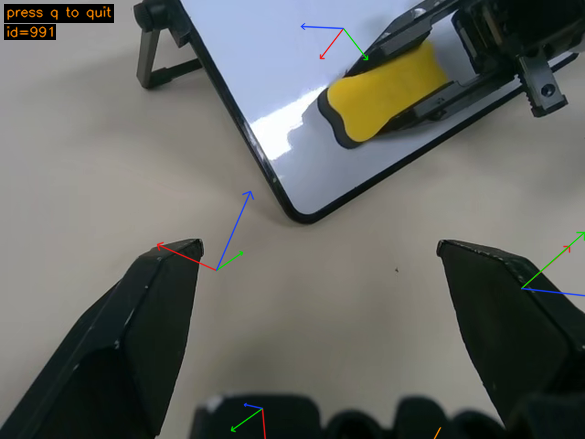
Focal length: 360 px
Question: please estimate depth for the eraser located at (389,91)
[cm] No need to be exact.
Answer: 19 centimeters.

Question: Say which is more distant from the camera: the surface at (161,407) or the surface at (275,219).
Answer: The surface at (275,219).

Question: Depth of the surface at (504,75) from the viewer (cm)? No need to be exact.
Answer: 18 centimeters.

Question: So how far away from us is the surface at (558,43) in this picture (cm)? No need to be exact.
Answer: 17 centimeters.

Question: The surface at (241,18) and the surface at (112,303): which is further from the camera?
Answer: The surface at (241,18).

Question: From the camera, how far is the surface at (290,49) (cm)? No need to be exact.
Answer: 18 centimeters.

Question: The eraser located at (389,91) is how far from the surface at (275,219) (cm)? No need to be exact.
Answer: 9 centimeters.

